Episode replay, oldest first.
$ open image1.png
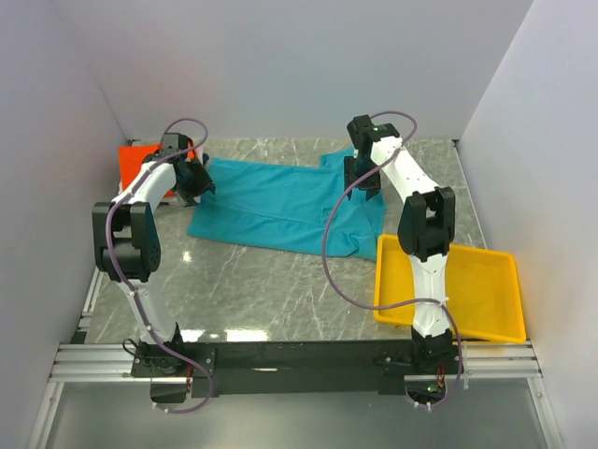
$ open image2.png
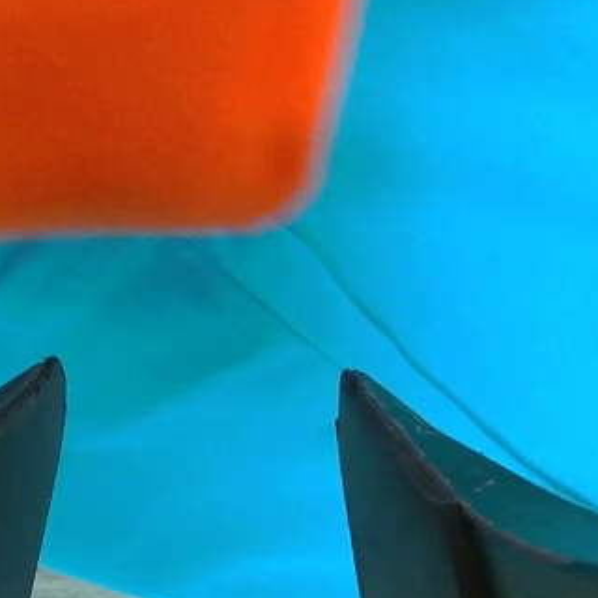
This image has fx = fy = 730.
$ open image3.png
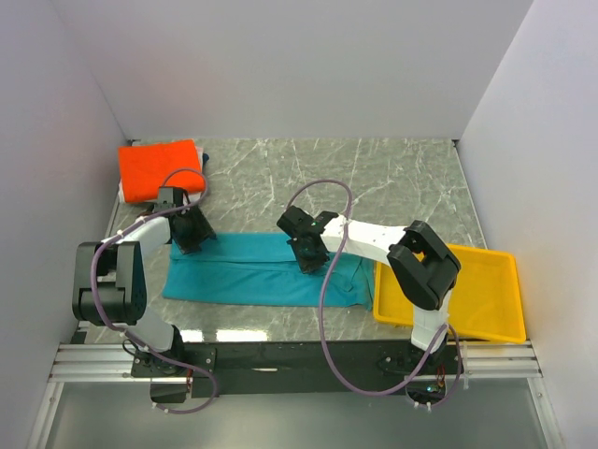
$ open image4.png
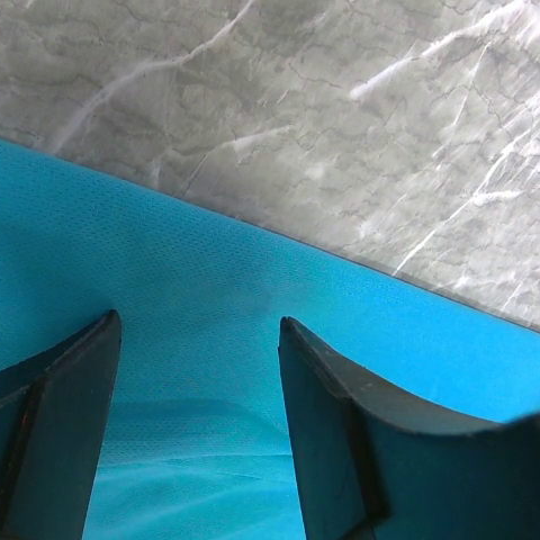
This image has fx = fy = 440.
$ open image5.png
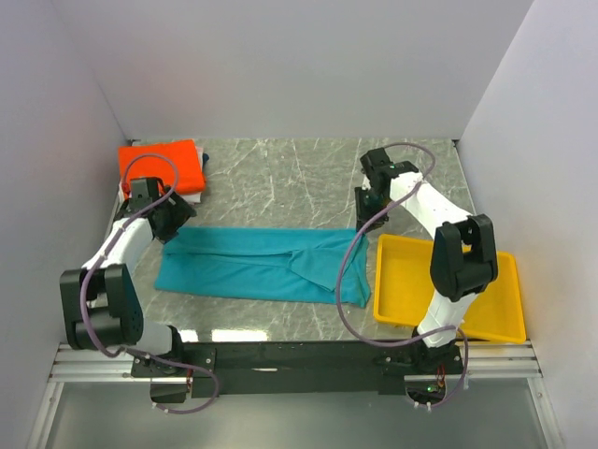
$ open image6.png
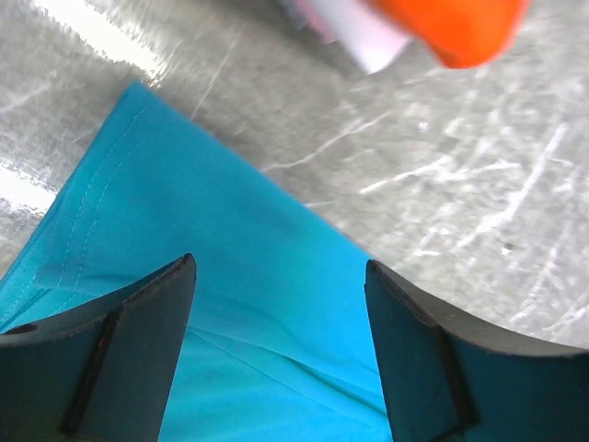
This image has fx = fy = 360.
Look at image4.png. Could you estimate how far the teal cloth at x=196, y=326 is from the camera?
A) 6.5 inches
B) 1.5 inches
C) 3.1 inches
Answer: A
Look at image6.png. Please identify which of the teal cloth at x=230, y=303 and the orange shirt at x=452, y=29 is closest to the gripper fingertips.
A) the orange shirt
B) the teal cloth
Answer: B
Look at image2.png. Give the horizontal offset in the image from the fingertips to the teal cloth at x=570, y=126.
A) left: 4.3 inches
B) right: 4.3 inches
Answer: B
